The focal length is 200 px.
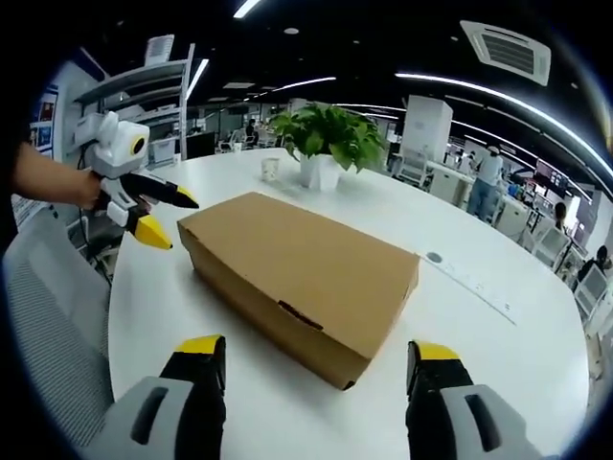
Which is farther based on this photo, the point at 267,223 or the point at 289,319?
the point at 267,223

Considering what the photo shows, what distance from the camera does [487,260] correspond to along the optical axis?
41.2cm

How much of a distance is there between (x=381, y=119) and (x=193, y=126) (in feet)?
19.492

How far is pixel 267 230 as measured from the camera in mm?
239

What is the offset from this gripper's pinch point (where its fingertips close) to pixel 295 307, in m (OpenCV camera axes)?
(-0.027, -0.009, 0.020)

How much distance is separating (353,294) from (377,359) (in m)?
0.106

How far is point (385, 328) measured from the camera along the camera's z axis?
13.6cm

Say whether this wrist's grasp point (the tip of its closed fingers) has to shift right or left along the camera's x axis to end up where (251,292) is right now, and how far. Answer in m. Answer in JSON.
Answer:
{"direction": "left", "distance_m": 0.069}

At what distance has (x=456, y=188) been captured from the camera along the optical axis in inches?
93.28

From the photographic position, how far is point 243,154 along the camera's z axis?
1302 mm

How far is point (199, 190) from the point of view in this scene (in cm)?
61.9

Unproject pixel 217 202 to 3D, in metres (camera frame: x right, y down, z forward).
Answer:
(-0.284, -0.127, 0.530)

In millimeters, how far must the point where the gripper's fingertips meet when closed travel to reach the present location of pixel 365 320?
29

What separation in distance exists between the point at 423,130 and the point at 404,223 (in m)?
5.289

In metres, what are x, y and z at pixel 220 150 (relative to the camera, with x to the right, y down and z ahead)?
(-2.456, -2.467, 4.397)

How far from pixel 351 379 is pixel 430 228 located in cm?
51.3

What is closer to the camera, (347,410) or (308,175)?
(347,410)

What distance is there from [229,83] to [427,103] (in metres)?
5.713

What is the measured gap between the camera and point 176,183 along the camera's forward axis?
0.696 m

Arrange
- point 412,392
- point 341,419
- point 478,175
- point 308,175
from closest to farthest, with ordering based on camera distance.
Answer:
1. point 412,392
2. point 341,419
3. point 308,175
4. point 478,175

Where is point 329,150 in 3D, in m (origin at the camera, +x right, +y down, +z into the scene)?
(0.044, -0.296, 0.579)

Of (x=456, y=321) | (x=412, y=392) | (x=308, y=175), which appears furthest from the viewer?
(x=308, y=175)

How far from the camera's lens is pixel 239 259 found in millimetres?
189

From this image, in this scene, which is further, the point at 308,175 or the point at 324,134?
the point at 308,175

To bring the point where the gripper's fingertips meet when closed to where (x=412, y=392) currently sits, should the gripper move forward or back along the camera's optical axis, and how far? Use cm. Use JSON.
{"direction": "back", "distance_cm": 6.2}

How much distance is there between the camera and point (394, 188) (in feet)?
2.777

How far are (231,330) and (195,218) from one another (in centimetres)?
16.0
